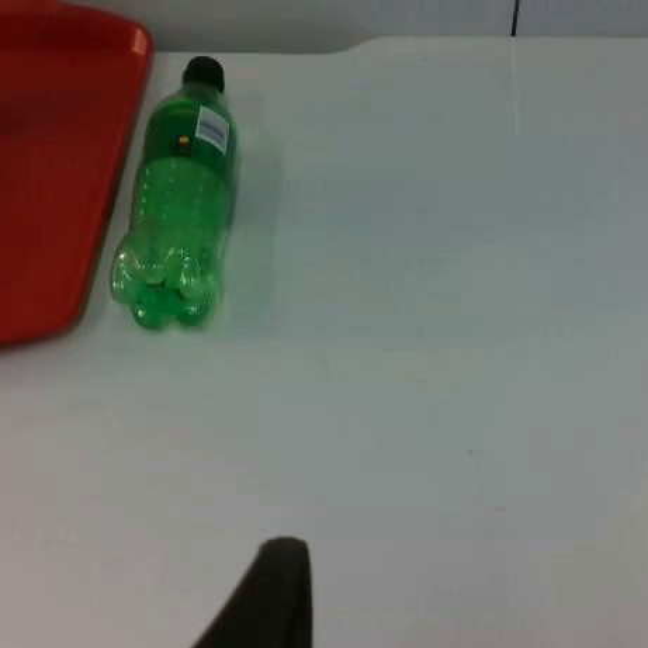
(1) is the bottle located at (x=166, y=270) thinner than 0.98 inches across
Return a boolean.
Solution: false
